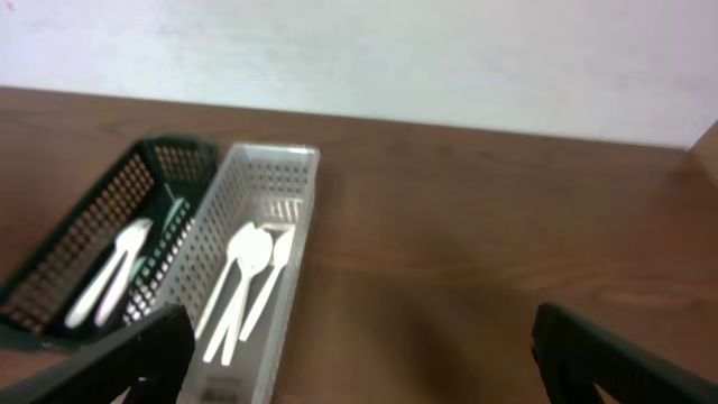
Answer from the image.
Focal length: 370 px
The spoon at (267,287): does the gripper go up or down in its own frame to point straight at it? The gripper should go down.
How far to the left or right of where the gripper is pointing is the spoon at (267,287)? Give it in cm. About 11.0 cm left.
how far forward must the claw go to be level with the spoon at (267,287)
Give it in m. Roughly 0.288 m.
